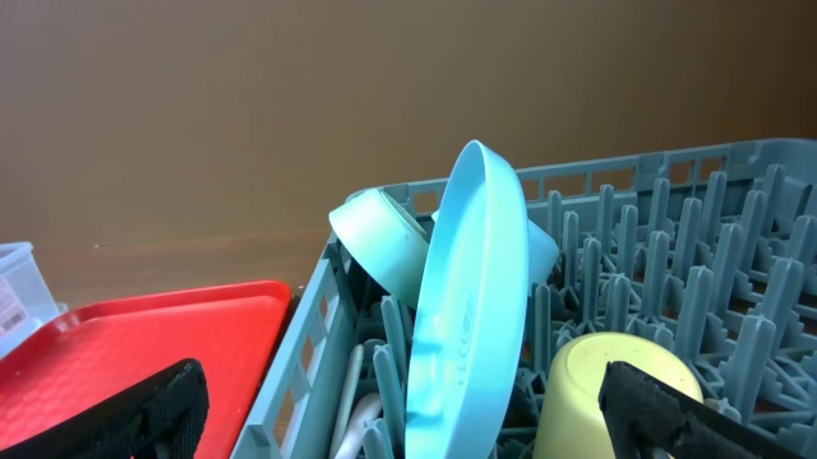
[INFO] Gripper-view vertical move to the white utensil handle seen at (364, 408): down
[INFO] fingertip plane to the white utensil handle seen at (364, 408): 14.3 centimetres
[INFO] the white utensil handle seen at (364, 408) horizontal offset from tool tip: left: 3.0 centimetres
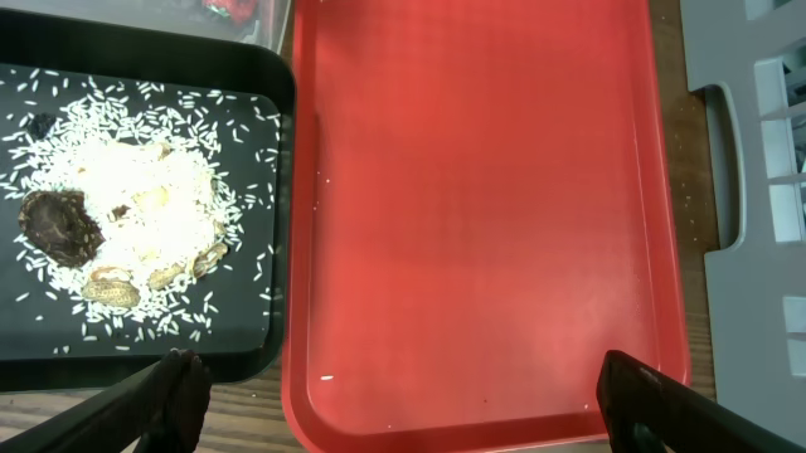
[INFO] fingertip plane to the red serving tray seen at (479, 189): 21.2 centimetres
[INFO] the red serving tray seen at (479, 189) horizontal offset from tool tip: right: 5.6 centimetres
